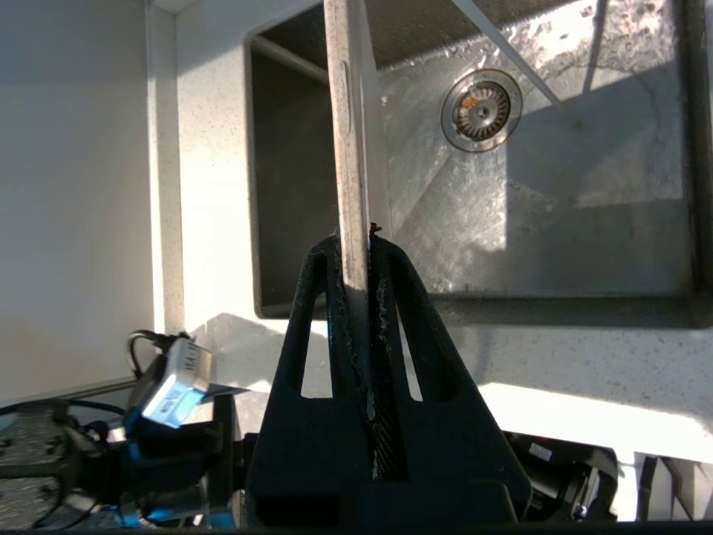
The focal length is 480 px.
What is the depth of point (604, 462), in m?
0.892
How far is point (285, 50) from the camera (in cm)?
71.7
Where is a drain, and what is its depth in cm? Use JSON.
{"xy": [482, 101], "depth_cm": 67.5}
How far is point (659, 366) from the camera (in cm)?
37.7
